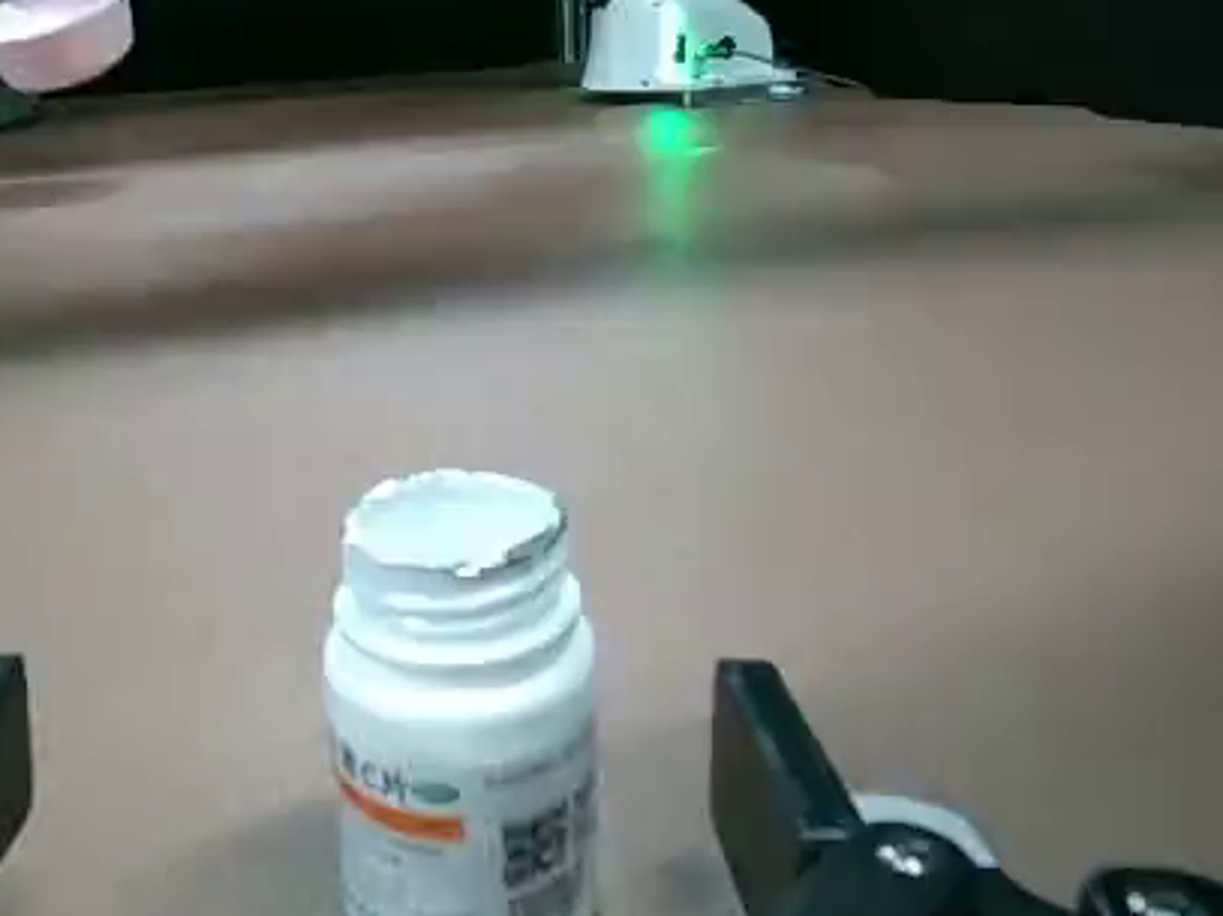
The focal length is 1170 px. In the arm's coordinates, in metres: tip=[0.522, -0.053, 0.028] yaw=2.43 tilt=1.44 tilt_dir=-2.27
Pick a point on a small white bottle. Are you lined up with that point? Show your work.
Small white bottle: pixel (458, 656)
Where the gripper would land if lowered vertically: (379, 673)
Error right in the image: about 0.012 m
Error up in the image: about -0.021 m
Image right, in the arm's axes = (cos(yaw), sin(yaw)) = (cos(2.43), sin(2.43)) = (-0.757, 0.653)
Image up, in the arm's axes = (-sin(yaw), cos(yaw)) = (-0.653, -0.757)
Move = error right * image right + error up * image up = 0.012 * (-0.757, 0.653) + (-0.021) * (-0.653, -0.757) = (0.005, 0.024) m
Target = tip + move = (0.522, -0.053) + (0.005, 0.024) = (0.527, -0.029) m
Length of the move = sqrt(0.005^2 + 0.024^2) = 0.025 m
Lined up (within 0.02 m)? 0.025 >= 0.02, so no
